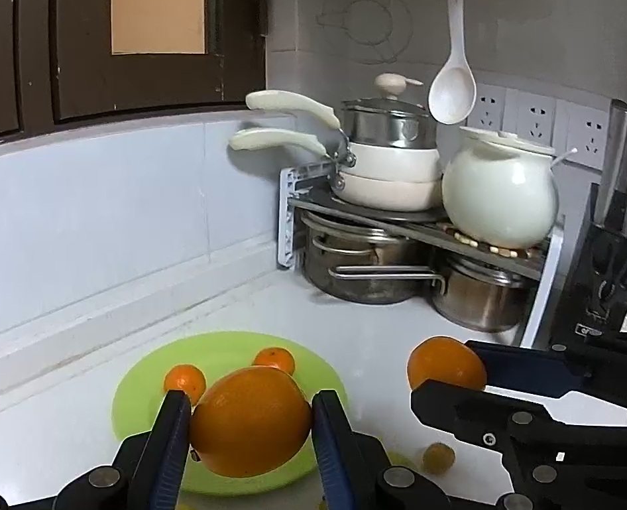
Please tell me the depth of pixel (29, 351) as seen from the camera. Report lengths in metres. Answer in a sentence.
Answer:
The camera is 0.354 meters from pixel (29, 351).
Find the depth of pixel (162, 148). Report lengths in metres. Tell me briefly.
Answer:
Around 0.455 meters.
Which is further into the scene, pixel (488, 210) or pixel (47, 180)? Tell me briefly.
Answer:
Pixel (488, 210), I'd say.
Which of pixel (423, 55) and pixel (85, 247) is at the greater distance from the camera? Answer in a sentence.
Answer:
Pixel (423, 55) lies farther out.
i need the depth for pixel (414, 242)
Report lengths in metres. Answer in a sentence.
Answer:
It's roughly 0.559 meters from the lens.
